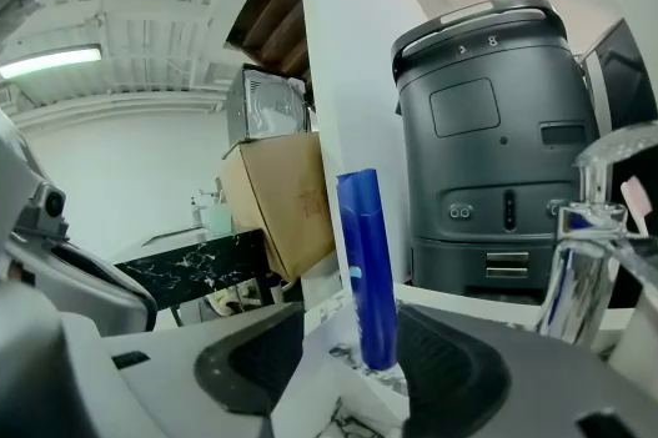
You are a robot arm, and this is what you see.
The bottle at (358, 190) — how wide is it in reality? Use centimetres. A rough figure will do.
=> 3 centimetres
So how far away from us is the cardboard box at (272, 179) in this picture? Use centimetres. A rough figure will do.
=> 55 centimetres
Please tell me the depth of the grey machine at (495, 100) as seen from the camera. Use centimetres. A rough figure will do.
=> 32 centimetres
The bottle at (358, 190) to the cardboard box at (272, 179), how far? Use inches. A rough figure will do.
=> 19 inches
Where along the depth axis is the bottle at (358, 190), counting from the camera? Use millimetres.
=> 127 millimetres
